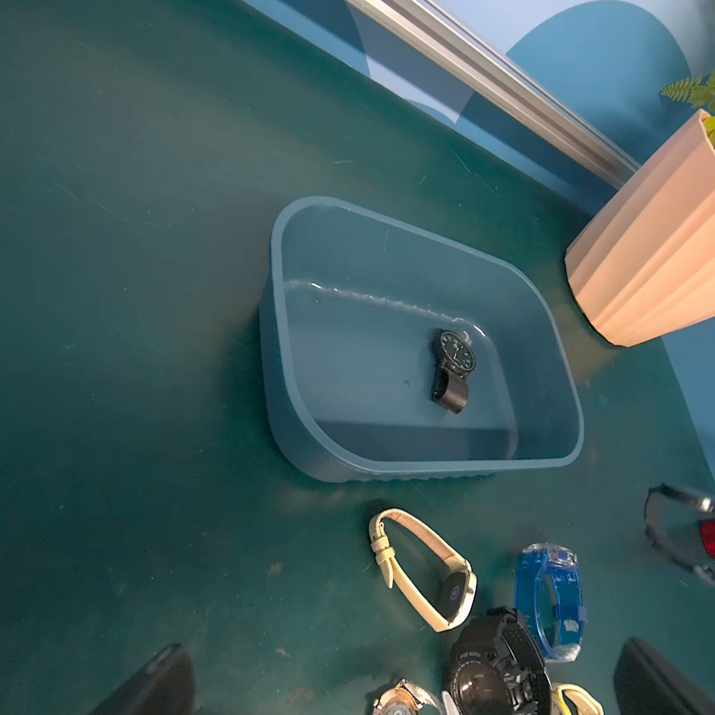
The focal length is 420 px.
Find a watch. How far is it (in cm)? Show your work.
Position in the image: (444, 615)
Opposite edges: (370, 521), (469, 612)
Span in the image = sqrt((469 - 370)^2 + (612 - 521)^2) = 134 px
Physical span ≈ 7.7 cm
Depth = focal length * physical span / span in the image = 420 * 7.7 / 134 = 24.1 cm
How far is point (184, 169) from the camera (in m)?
0.28
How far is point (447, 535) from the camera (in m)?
0.30
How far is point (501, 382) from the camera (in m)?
0.38
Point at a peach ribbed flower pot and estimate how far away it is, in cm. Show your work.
Position in the image: (671, 258)
Opposite edges: (628, 182), (705, 319)
Span in the image = sqrt((705 - 628)^2 + (319 - 182)^2) = 157 px
Physical span ≈ 16.9 cm
Depth = focal length * physical span / span in the image = 420 * 16.9 / 157 = 45.2 cm
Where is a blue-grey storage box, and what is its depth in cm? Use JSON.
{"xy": [369, 284], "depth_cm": 32.1}
